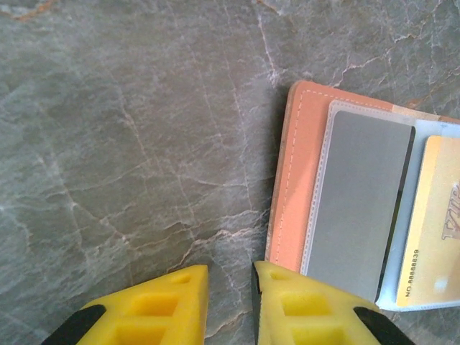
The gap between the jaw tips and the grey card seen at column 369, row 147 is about 3 inches.
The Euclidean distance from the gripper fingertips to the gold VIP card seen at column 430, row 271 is 5 inches.
